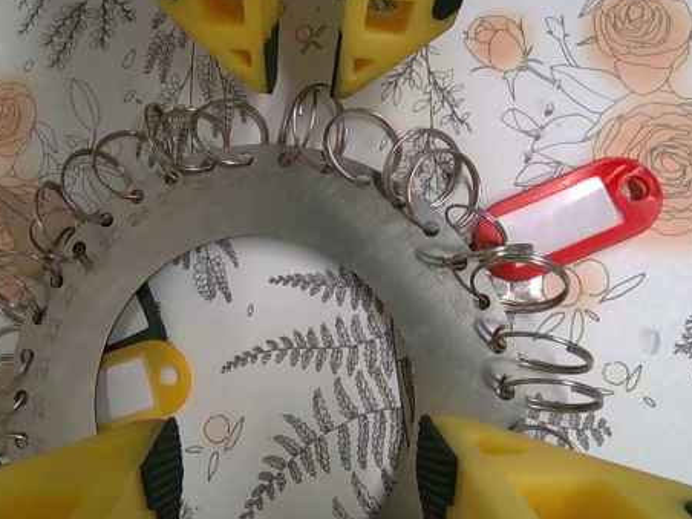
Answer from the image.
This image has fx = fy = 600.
Operator: From the camera's spot, on which side of the yellow tag at (143, 381) should I tell someone to look for the red-tagged key at (568, 212), left or right?
Robot: right
Operator: To approach the yellow tag at (143, 381) from the side away from the red-tagged key at (568, 212), do I come in from the right or left, in the camera view?
Robot: left
